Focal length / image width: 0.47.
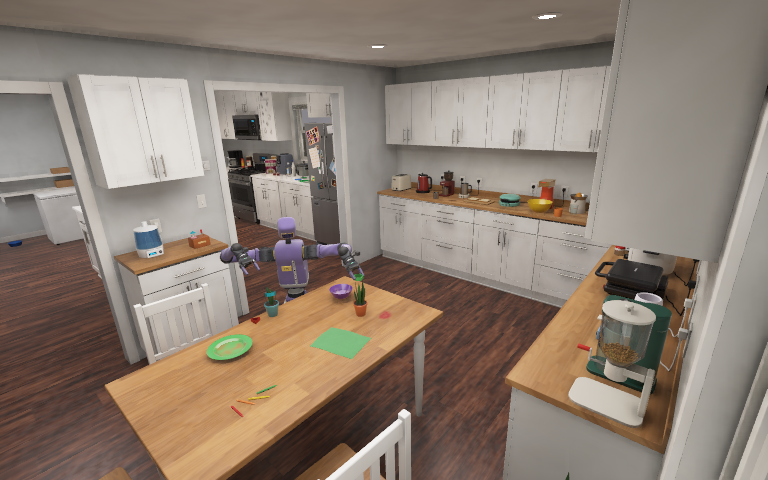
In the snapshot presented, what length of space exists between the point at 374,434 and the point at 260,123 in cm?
563.0

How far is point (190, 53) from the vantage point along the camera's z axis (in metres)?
2.937

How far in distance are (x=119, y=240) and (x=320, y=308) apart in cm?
173.5

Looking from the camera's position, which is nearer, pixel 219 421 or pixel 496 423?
pixel 219 421

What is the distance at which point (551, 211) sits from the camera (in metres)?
3.684

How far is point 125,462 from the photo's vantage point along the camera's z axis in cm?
216.5

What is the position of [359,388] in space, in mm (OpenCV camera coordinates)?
(-177, 1072, 2697)

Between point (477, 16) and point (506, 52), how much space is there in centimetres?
169.1

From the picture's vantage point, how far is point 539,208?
11.786ft

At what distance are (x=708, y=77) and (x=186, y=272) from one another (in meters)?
3.019

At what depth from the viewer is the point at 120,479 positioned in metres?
1.562

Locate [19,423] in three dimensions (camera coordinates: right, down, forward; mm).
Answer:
(-2409, 1213, 2468)

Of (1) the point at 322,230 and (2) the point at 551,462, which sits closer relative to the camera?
(2) the point at 551,462

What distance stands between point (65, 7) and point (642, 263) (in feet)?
10.911

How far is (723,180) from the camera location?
889 mm

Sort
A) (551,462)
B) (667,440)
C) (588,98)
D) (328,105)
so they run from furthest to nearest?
(328,105)
(588,98)
(551,462)
(667,440)

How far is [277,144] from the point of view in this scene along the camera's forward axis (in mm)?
6834

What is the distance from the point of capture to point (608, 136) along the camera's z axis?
101.7cm

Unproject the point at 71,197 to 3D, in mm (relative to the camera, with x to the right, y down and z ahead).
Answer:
(-5026, -684, 6005)

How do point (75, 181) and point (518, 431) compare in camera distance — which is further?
point (75, 181)

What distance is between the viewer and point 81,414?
2529 mm

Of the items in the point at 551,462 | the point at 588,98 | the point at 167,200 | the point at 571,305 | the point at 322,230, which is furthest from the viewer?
the point at 322,230

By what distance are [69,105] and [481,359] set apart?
342.4 cm
